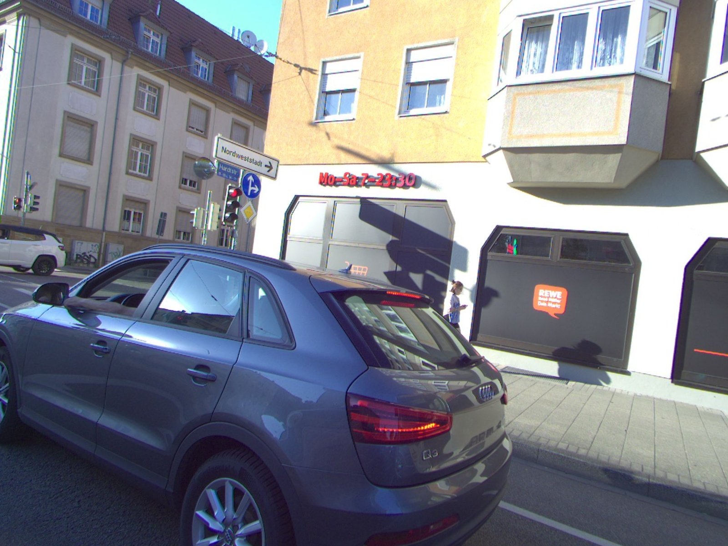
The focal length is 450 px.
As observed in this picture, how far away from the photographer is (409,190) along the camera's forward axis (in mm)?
10412

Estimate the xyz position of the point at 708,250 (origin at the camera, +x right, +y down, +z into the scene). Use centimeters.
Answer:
(586, -36, 740)

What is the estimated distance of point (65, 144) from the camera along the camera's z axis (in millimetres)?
23904

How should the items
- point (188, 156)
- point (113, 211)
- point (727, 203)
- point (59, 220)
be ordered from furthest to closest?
point (188, 156) → point (113, 211) → point (59, 220) → point (727, 203)

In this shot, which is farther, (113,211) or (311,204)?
(113,211)

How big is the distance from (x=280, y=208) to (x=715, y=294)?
392 inches

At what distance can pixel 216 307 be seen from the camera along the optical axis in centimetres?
291

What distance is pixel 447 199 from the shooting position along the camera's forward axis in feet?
32.5

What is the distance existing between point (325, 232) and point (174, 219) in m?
20.5

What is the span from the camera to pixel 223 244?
106 feet

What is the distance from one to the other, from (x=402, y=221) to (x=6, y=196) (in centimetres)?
2125

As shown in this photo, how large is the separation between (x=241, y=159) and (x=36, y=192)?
18.1m

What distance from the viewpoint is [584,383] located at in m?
8.11

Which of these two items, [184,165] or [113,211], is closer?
[113,211]

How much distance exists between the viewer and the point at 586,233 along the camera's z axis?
27.6 ft

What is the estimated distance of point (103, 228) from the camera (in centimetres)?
2542

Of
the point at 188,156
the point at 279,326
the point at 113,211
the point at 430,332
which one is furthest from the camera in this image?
the point at 188,156

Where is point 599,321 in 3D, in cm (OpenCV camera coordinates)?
(441, 87, 820)

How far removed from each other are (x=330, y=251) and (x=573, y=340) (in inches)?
239

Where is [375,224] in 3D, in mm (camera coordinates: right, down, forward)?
(283, -1142, 10941)

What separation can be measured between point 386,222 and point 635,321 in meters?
5.61

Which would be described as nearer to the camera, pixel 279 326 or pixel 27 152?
pixel 279 326

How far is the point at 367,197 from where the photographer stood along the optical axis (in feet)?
36.2
